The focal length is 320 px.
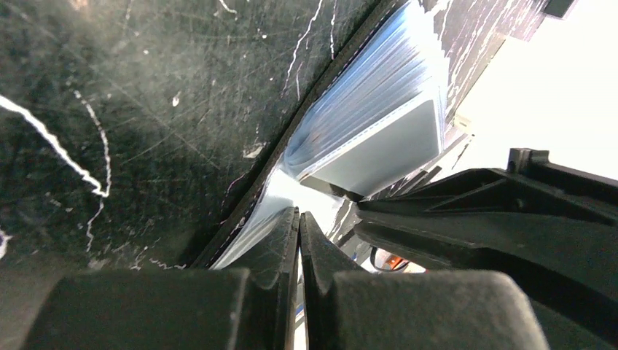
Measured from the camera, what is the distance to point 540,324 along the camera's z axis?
125mm

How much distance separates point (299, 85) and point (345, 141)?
0.94 inches

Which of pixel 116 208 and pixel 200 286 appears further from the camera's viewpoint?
pixel 116 208

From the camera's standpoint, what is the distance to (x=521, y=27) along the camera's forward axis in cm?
37.7

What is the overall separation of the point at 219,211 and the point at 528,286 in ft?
0.421

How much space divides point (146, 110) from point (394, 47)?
80 mm

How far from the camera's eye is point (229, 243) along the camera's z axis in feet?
0.401

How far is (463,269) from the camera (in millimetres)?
147

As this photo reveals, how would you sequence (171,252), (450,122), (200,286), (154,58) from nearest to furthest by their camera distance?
1. (200,286)
2. (154,58)
3. (171,252)
4. (450,122)

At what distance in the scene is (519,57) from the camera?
0.345m

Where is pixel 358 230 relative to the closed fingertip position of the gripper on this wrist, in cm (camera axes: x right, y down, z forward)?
(3.5, 1.3, 3.7)

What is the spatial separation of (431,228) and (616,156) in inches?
23.88

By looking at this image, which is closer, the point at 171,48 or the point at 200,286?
the point at 200,286

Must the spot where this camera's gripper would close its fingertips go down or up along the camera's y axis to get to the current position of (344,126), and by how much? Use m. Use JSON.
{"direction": "up", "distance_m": 0.035}

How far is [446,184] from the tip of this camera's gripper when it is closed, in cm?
9.5

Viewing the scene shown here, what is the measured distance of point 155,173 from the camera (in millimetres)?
79

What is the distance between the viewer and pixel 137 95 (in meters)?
0.064

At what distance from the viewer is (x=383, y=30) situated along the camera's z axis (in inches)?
4.21

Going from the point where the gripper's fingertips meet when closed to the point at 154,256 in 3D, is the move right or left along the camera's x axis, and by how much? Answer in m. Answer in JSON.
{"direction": "left", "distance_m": 0.044}

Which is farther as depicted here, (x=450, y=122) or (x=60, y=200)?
(x=450, y=122)

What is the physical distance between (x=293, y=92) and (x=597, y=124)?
663 mm

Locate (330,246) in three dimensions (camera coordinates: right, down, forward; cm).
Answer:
(0.8, 2.1, 9.8)

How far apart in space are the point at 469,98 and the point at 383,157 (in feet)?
0.937

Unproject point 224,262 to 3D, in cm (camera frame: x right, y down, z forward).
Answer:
(-3.2, 3.4, 12.7)

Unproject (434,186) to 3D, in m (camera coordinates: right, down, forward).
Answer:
(0.078, 0.005, 0.187)

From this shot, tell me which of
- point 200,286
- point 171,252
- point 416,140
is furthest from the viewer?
point 416,140

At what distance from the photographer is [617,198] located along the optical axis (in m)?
0.134
